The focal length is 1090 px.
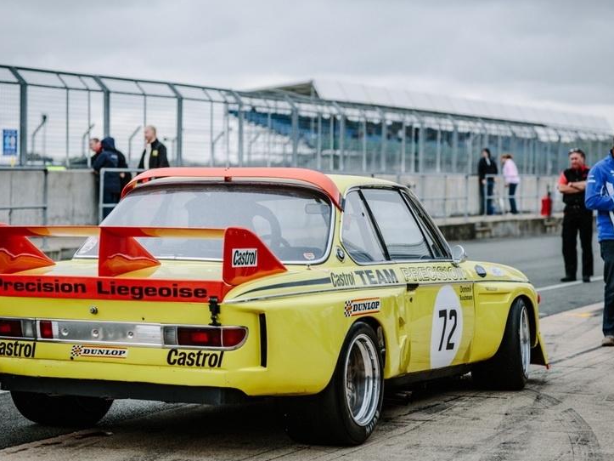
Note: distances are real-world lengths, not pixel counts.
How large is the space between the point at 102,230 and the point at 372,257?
5.15 ft

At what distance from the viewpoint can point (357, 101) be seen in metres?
42.1

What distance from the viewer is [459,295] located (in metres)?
6.66

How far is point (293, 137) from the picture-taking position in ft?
87.5

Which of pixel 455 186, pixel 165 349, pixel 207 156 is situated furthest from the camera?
pixel 455 186

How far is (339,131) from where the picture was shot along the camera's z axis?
1130 inches

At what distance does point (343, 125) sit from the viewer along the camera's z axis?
29.0m

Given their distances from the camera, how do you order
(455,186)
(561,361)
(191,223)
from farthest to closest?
(455,186) > (561,361) > (191,223)

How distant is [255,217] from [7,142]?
1436 cm

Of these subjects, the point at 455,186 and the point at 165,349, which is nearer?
the point at 165,349

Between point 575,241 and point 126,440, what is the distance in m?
12.1

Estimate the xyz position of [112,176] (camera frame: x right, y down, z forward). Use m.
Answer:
(-3.38, -0.94, 19.01)

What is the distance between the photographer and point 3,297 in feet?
17.3

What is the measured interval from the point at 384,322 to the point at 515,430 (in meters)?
0.96

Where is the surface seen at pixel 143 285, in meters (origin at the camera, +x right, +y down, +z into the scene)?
(-0.74, 0.25, 4.94)

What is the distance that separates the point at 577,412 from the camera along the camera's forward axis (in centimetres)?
640

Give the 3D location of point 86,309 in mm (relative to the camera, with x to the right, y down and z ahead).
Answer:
(-1025, 365, 5084)

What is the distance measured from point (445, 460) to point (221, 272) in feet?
4.52

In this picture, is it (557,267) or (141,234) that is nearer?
(141,234)

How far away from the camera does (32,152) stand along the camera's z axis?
19718 mm

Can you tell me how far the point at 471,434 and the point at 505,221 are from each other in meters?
24.5

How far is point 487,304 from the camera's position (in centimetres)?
697

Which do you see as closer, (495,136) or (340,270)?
(340,270)
